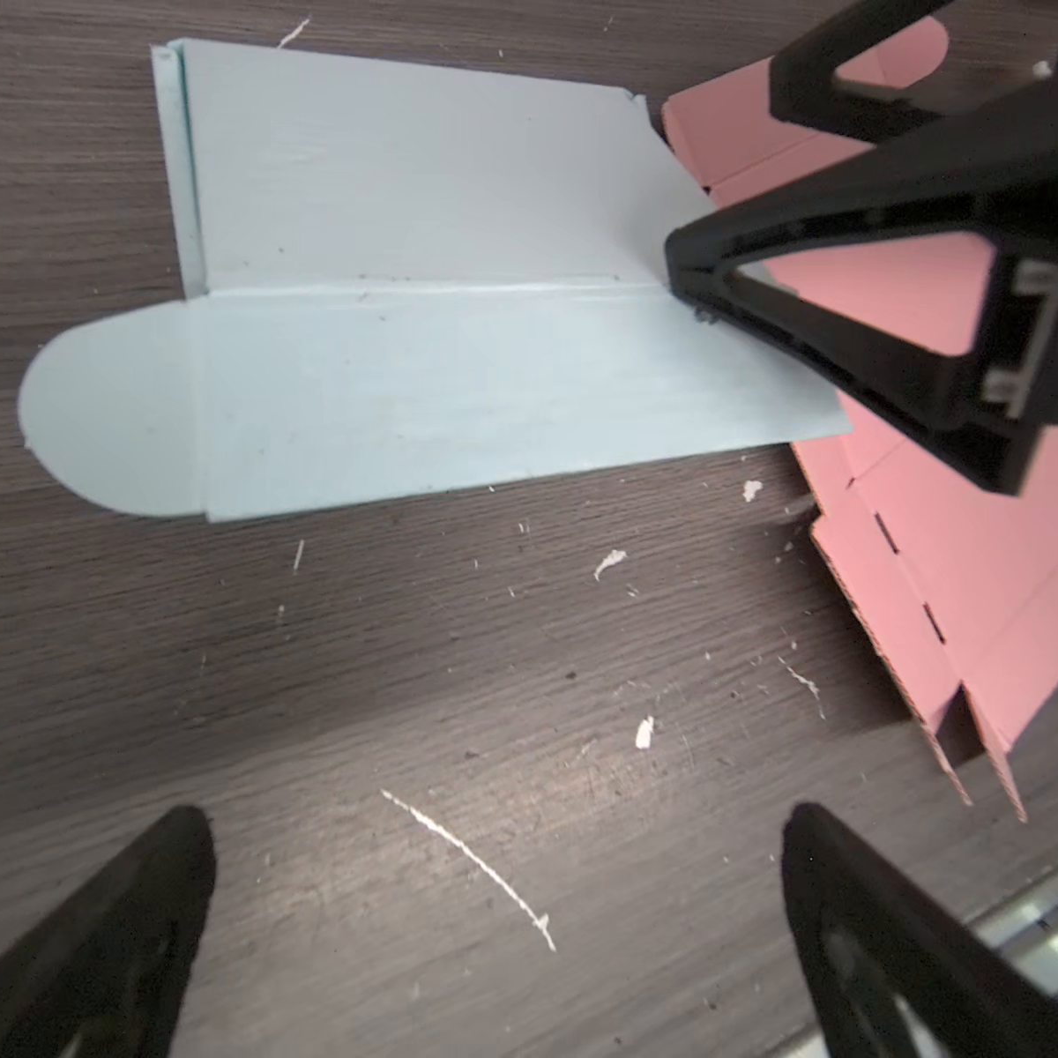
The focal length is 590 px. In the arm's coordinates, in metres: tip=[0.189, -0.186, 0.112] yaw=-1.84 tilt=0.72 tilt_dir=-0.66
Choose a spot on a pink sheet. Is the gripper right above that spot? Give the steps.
Pink sheet: pixel (982, 582)
Going straight down, the gripper lands at: (380, 737)
Offset right in the picture ≈ 0.286 m
Offset up in the picture ≈ 0.050 m
Picture right, in the arm's axes = (cos(yaw), sin(yaw)) = (cos(-1.84), sin(-1.84)) = (-0.266, -0.964)
Picture up, in the arm's axes = (-sin(yaw), cos(yaw)) = (0.964, -0.266)
Move = offset right * picture right + offset up * picture up = 0.286 * (-0.266, -0.964) + 0.050 * (0.964, -0.266) = (-0.028, -0.289) m
Target = tip + move = (0.189, -0.186) + (-0.028, -0.289) = (0.161, -0.475) m
Length of the move = sqrt((-0.028)^2 + (-0.289)^2) = 0.290 m
Lined up (within 0.02 m)? 0.290 >= 0.02, so no
